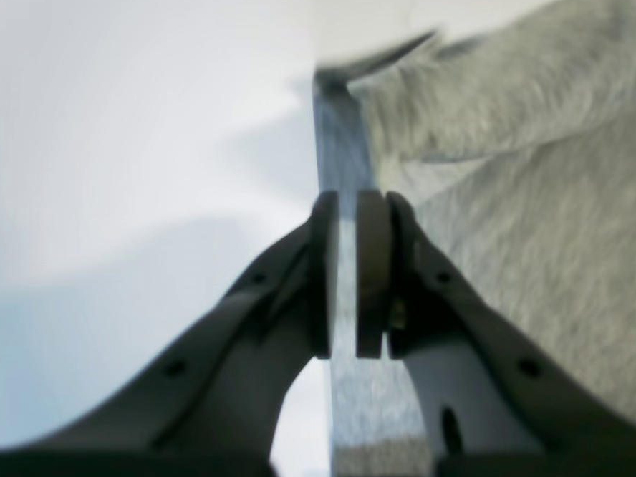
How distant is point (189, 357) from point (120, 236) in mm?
154

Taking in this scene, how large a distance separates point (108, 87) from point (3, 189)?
77 millimetres

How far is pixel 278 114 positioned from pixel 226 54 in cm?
3.6

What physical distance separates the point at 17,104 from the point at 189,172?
0.096 metres

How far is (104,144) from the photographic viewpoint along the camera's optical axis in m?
0.197

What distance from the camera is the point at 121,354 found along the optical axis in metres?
0.206

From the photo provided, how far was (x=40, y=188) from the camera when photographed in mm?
207

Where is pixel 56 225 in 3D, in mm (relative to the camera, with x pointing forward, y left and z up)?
(207, 129, 6)

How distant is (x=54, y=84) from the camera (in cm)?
20.1

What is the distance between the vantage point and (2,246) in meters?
0.214

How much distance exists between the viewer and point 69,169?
0.202 meters

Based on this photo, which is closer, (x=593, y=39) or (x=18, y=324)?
(x=593, y=39)

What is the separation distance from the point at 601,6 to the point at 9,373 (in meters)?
0.335

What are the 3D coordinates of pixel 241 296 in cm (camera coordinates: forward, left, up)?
(8.1, 1.5, -1.2)

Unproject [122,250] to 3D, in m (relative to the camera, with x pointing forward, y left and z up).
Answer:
(0.200, 0.094, -0.006)

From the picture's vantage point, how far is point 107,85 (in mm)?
195

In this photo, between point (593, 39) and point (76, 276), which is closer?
point (593, 39)

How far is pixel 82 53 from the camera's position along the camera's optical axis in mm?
196

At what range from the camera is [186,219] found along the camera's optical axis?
0.628ft

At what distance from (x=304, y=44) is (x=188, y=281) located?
0.121 m
